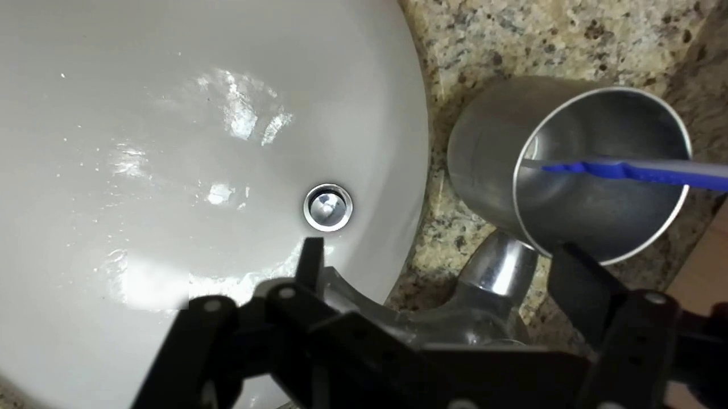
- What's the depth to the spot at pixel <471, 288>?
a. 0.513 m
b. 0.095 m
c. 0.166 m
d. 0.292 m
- d
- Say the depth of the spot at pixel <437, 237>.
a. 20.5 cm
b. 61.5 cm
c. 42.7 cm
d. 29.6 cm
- d
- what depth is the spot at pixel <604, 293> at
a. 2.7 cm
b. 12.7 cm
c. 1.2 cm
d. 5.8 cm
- b
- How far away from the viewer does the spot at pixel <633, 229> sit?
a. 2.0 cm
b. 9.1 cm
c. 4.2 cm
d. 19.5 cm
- d
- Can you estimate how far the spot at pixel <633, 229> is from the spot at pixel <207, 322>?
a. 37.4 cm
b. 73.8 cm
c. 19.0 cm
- c
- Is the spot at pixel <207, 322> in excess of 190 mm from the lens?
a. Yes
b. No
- b
